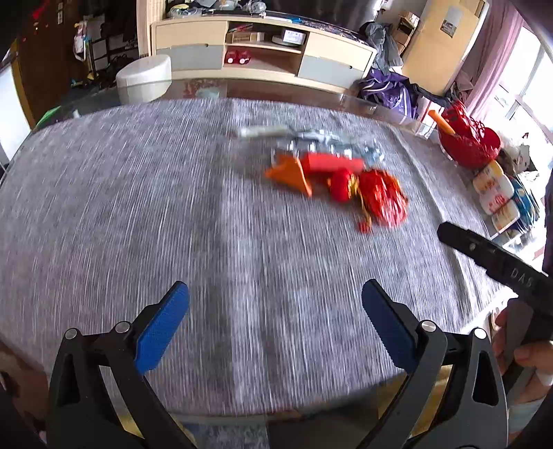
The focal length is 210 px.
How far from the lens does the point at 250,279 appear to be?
0.17 meters

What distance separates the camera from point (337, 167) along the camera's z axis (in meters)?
0.22

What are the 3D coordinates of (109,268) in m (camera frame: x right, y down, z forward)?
(-0.148, 0.040, 0.142)

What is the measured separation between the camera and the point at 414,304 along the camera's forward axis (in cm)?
18.0

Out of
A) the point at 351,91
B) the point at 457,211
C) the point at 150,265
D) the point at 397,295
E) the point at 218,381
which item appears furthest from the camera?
the point at 351,91

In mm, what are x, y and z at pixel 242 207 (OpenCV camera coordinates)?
(-33, -14, 200)

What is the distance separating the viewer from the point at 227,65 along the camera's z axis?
111.8cm

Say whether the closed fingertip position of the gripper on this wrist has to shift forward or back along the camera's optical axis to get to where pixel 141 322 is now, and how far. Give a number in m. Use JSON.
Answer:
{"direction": "back", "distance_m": 0.065}

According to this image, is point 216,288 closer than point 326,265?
Yes

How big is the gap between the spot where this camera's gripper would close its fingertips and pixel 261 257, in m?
0.05

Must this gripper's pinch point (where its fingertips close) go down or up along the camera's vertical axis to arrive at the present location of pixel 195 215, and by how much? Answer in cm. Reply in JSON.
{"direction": "up", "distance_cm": 4.1}

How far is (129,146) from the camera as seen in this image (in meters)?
0.22

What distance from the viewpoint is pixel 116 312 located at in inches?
4.94

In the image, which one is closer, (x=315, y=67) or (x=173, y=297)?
(x=173, y=297)

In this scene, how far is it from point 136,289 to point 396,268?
0.25 meters

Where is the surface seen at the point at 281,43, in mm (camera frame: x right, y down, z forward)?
(26, -1183, 1037)

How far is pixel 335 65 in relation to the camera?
1.11m

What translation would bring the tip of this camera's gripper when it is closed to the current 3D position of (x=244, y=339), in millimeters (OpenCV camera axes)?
(-24, 52, 9)

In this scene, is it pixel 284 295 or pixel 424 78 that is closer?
pixel 284 295

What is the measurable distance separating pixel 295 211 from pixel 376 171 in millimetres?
104

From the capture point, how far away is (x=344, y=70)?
3.756 ft

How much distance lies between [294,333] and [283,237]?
8.6cm

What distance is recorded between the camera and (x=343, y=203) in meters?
0.23

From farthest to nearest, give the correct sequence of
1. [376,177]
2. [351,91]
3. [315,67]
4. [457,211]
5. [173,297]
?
[351,91]
[315,67]
[457,211]
[376,177]
[173,297]

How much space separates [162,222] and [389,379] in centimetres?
25.7

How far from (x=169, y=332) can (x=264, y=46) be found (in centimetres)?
151.2

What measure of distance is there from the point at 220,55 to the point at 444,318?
60.76 inches
